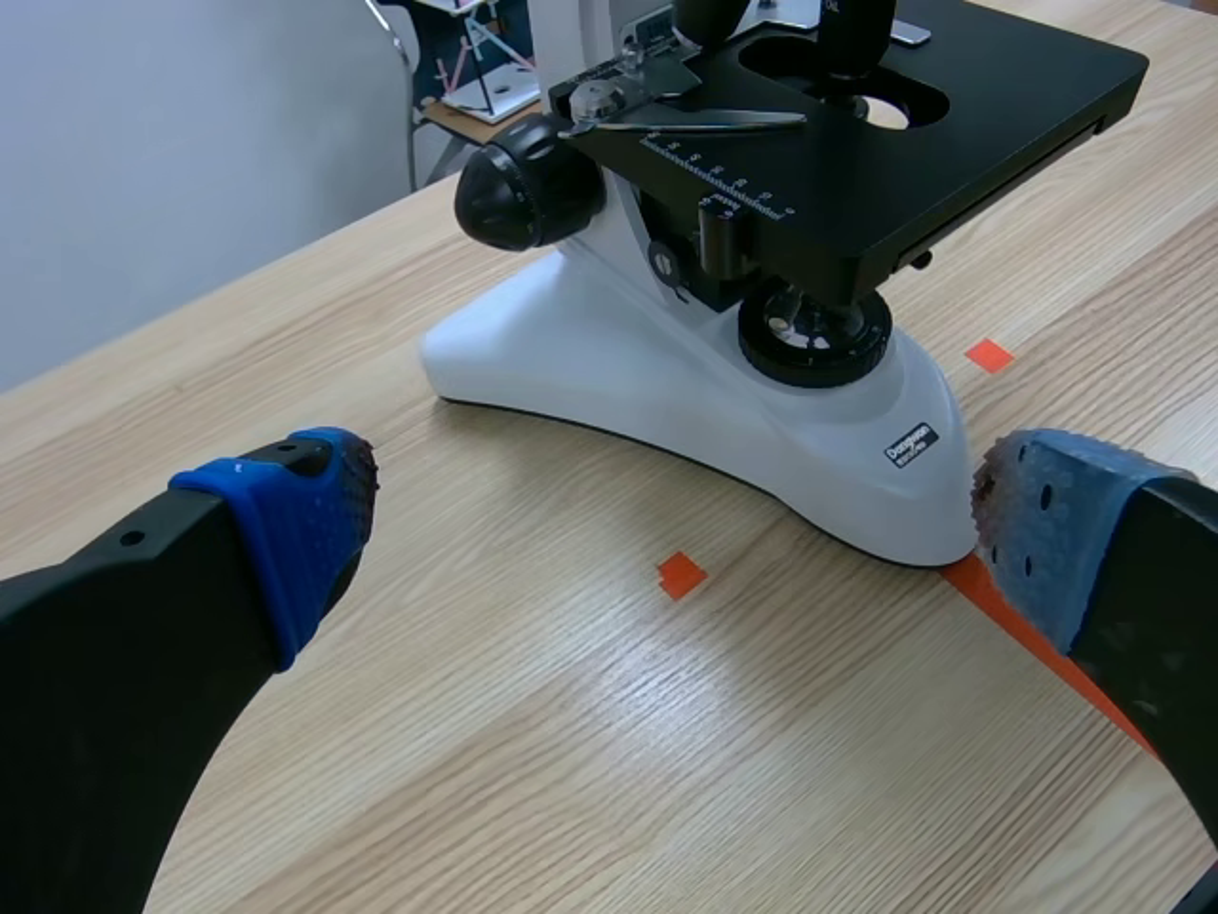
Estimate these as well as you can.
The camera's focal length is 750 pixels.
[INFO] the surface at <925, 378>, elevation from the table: 2.4 in.
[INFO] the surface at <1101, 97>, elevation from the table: 7.3 in.
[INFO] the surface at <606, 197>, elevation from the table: 4.6 in.
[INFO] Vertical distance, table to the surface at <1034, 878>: 0.0 in.
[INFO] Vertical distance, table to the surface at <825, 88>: 7.2 in.
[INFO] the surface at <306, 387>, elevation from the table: 0.0 in.
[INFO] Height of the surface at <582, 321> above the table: 2.3 in.
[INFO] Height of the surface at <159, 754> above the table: 9.4 in.
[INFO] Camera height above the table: 12.2 in.
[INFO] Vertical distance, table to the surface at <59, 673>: 10.0 in.
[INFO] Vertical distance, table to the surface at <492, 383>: 1.1 in.
